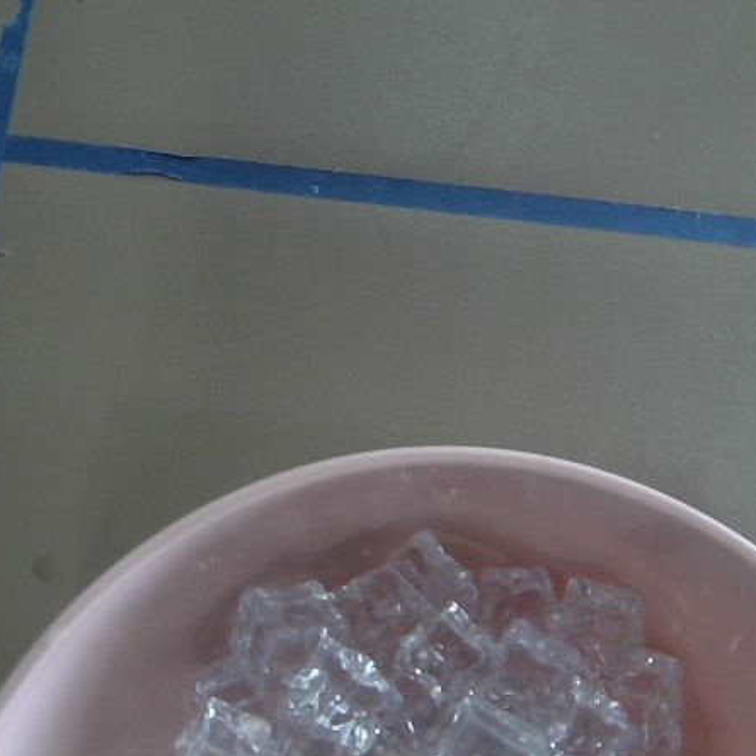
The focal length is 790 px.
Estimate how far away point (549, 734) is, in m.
0.20
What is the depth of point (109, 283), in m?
0.26
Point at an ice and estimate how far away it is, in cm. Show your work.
Position in the image: (513, 591)
Opposite edges: (481, 601), (554, 601)
Span in the image = 554 − 481 = 73 px
Actual span ≈ 1.9 cm
Depth = focal length × actual span ÷ span in the image = 790 × 1.9 ÷ 73 = 20.6 cm
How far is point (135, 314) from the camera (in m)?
0.26
